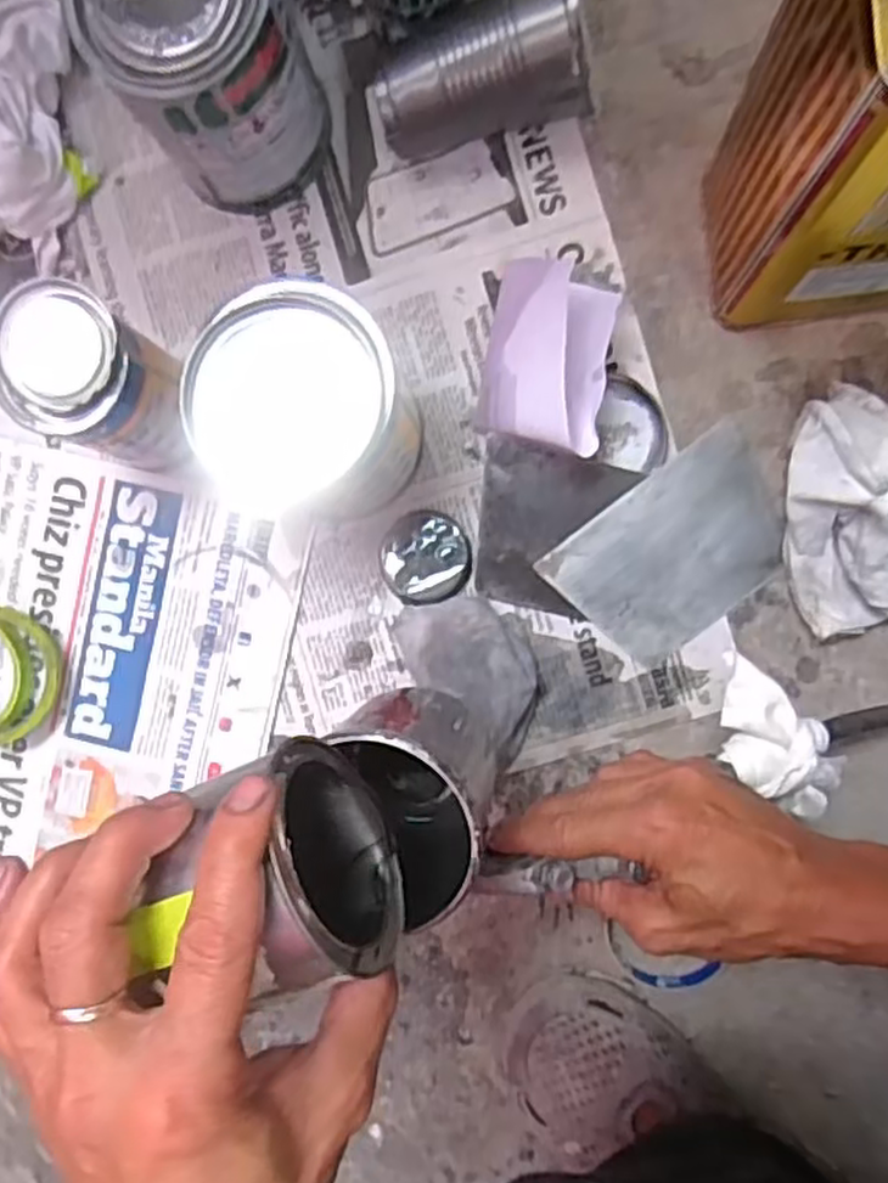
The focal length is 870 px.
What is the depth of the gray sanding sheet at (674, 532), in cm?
54.3
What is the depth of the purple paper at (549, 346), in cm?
51.0
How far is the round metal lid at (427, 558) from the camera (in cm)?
55.7
